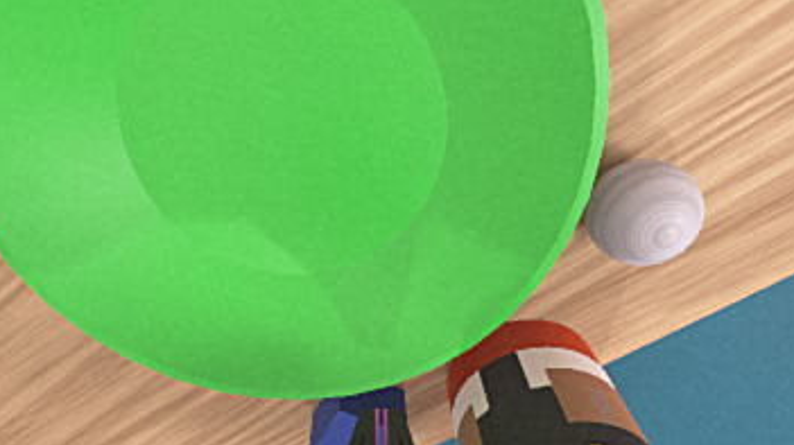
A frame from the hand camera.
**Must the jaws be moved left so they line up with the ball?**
no

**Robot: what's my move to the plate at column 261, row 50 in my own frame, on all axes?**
30 mm left, 87 mm up and 37 mm forward

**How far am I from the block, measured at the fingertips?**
34 mm

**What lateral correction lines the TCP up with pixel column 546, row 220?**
42 mm right

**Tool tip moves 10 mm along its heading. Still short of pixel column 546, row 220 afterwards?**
yes

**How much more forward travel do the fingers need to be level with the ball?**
20 mm

